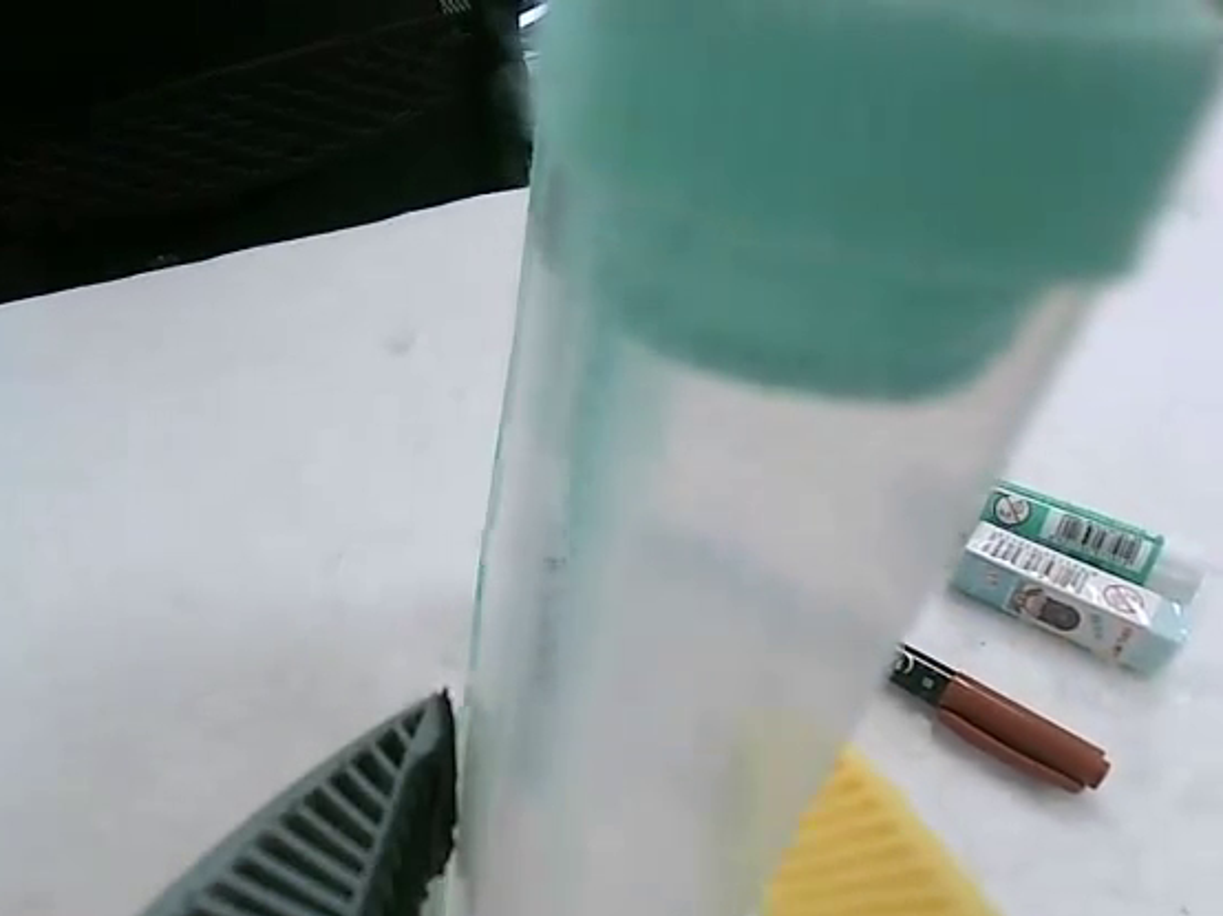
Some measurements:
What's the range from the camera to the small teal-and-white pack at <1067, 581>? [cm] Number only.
27.8
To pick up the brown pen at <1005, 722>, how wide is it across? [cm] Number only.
1.4
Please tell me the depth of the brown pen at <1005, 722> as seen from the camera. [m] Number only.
0.251
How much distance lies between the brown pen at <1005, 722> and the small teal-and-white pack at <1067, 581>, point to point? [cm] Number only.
5.3
